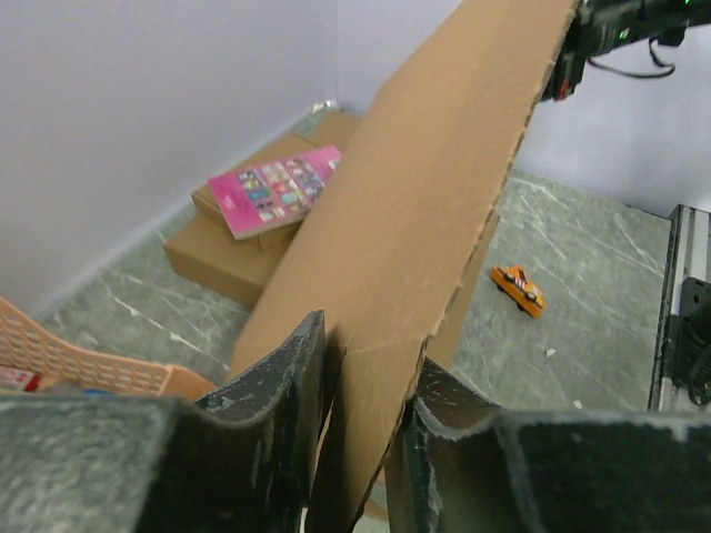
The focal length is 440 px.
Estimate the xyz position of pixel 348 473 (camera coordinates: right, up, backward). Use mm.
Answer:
(-1, -44, -94)

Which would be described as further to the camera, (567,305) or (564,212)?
(564,212)

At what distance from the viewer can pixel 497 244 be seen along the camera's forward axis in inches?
26.79

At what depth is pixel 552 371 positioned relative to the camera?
0.534 meters

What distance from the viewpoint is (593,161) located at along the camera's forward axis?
30.97 inches

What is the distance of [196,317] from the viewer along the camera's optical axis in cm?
57.1

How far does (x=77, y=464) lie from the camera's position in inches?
1.27

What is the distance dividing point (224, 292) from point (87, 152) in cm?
25.1

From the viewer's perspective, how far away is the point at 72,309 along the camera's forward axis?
0.572 meters

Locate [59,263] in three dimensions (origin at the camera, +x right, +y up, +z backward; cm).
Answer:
(-40.2, 0.8, -58.6)

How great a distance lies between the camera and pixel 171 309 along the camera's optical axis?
22.73 inches

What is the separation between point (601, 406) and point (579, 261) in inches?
9.50

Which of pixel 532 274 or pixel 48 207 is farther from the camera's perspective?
pixel 532 274

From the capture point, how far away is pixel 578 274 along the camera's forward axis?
2.109 feet

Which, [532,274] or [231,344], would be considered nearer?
[231,344]

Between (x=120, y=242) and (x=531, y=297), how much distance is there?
602 mm

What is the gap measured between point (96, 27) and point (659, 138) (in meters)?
0.832

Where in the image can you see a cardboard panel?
(444, 189)
